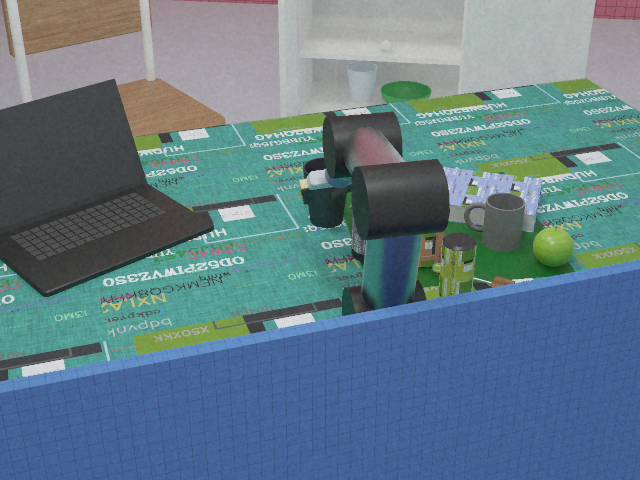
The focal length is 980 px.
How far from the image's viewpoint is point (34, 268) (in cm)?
167.0

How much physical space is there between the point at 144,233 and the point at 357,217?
0.683 metres

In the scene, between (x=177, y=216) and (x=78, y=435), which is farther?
(x=177, y=216)

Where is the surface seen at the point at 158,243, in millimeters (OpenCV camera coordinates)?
(-288, 6, 1743)

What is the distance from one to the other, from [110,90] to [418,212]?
95.6cm

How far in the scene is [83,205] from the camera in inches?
73.57

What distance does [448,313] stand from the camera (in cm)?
116.8

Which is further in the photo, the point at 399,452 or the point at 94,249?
the point at 94,249

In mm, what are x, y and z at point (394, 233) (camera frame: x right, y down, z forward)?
(89, -8, 1165)

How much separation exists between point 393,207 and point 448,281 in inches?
16.31

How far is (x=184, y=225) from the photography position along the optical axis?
70.88 inches

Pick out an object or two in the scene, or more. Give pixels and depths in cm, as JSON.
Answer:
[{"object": "laptop", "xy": [80, 192], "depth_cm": 186.6}, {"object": "mug", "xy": [500, 221], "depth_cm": 171.3}]

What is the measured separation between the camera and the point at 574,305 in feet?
4.033

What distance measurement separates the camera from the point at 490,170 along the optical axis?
6.650 feet

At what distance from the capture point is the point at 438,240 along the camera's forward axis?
1.668 meters

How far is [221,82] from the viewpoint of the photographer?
13.632ft

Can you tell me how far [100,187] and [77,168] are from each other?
0.059m

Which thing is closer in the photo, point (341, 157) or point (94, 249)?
point (341, 157)
